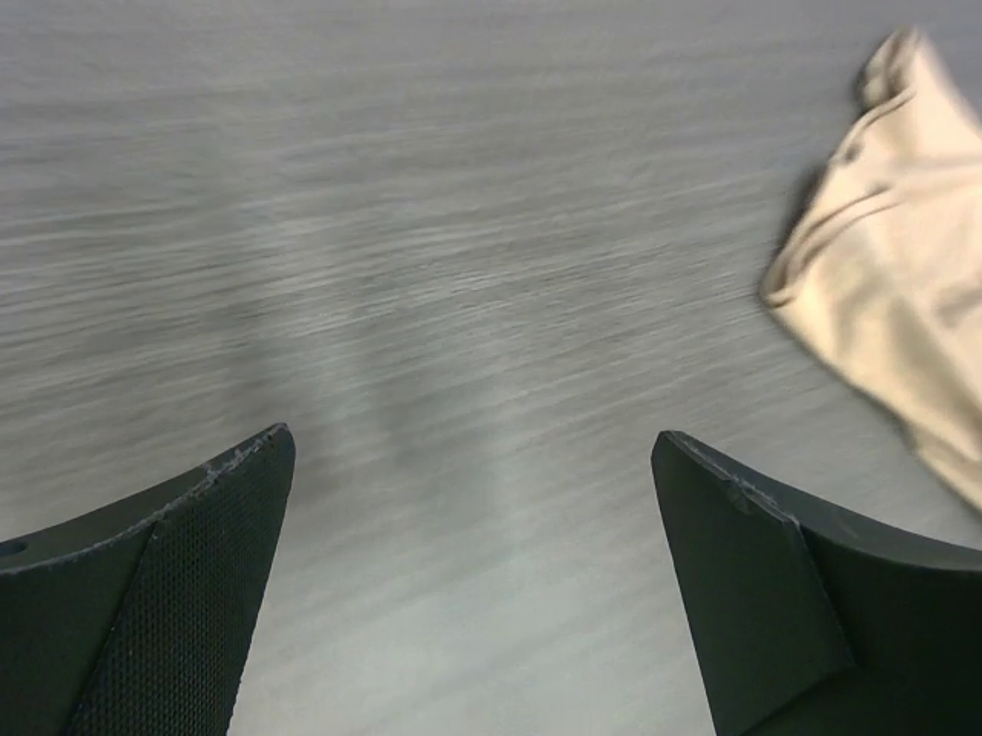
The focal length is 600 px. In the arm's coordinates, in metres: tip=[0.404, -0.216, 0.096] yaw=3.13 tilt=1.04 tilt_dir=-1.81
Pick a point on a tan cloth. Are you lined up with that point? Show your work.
Tan cloth: at (875, 282)
Spot straight below the gripper: (404, 444)
Error right in the image ≈ 0.236 m
Error up in the image ≈ 0.081 m
Image right, in the arm's axes = (cos(yaw), sin(yaw)) = (cos(3.13), sin(3.13)) = (-1.000, 0.012)
Image up, in the arm's axes = (-sin(yaw), cos(yaw)) = (-0.012, -1.000)
Move = error right * image right + error up * image up = 0.236 * (-1.000, 0.012) + 0.081 * (-0.012, -1.000) = (-0.237, -0.078) m
Target = tip + move = (0.404, -0.216) + (-0.237, -0.078) = (0.167, -0.294) m
Distance to move = sqrt((-0.237)^2 + (-0.078)^2) = 0.250 m
Lined up (within 0.02 m)? 0.250 >= 0.02, so no
